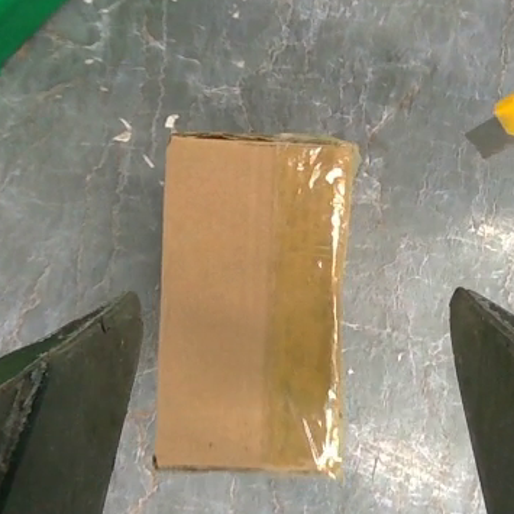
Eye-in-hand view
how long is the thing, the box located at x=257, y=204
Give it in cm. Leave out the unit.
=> 10.8
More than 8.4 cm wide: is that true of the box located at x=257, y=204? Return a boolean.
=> False
